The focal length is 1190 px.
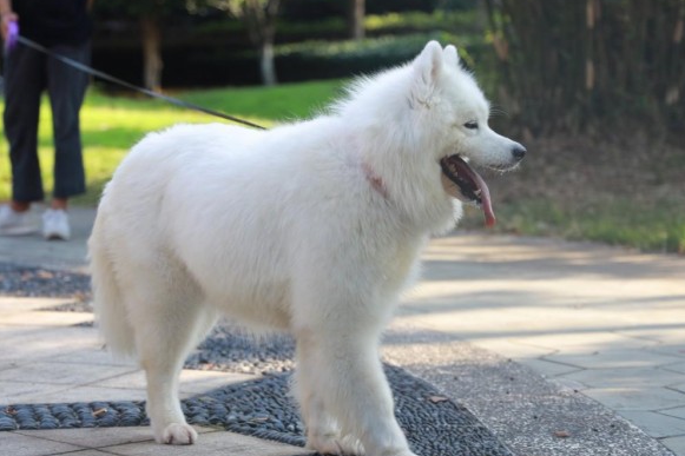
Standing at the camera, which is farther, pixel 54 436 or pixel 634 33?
pixel 634 33

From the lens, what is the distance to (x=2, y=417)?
4.81 meters

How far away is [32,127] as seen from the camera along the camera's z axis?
9.01 m

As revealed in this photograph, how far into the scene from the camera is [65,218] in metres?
9.22

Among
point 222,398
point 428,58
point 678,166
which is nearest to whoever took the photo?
point 428,58

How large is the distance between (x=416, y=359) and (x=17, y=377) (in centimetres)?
192

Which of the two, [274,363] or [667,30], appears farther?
[667,30]

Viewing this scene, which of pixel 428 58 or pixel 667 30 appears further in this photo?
pixel 667 30

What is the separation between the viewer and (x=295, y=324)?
4.23 m

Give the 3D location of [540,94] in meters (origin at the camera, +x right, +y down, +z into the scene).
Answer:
(2.09, -1.40, 12.54)

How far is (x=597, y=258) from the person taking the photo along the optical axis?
8735 millimetres

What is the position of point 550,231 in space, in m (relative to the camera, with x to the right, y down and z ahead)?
(1.70, 0.03, 9.75)

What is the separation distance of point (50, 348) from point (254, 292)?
6.94 ft

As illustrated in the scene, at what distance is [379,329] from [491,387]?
1.29 meters

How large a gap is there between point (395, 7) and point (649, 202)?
111 ft

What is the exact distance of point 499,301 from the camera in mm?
7339

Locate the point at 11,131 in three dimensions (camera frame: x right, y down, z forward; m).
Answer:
(-2.54, -0.74, 9.01)

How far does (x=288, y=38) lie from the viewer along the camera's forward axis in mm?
41421

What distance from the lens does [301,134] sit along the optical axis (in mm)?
4448

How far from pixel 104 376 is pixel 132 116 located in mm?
12689

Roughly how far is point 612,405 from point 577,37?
7.80 meters

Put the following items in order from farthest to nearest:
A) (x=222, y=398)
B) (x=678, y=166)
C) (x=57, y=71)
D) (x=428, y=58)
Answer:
(x=678, y=166) > (x=57, y=71) > (x=222, y=398) > (x=428, y=58)

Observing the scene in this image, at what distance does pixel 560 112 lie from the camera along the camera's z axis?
12.5 metres
